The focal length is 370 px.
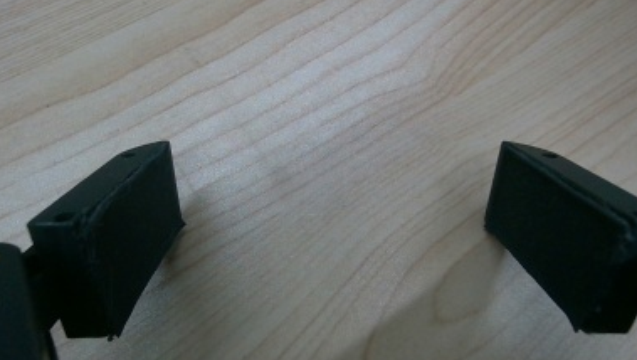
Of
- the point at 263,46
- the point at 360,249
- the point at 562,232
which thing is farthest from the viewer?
the point at 263,46

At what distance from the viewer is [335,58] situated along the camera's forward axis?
0.396ft

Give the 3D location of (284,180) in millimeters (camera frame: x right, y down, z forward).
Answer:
(-10, 0, 104)

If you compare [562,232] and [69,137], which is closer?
[562,232]

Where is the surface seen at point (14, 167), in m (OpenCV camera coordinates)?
(-0.087, -0.004, 0.102)

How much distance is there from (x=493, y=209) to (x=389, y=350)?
0.044m

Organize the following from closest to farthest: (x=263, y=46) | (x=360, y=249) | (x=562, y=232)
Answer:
(x=562, y=232) → (x=360, y=249) → (x=263, y=46)

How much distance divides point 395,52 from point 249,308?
0.092 meters

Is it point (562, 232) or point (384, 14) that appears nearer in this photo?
point (562, 232)

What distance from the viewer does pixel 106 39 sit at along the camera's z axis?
0.120m

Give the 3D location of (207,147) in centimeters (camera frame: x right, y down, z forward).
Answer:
(-3.3, -1.0, 10.7)

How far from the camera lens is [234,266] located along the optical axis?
0.309 feet

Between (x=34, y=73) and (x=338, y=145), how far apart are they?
101 mm

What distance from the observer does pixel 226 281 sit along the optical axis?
0.093 metres

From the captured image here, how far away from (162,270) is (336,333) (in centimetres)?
4.7

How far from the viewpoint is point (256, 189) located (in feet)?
0.336

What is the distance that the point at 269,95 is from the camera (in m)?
0.114

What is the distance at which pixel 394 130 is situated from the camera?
0.112 m

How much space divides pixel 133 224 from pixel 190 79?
6.0cm

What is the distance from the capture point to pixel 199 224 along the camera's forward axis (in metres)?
0.098

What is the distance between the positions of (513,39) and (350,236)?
0.303ft

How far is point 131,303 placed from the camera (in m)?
0.071
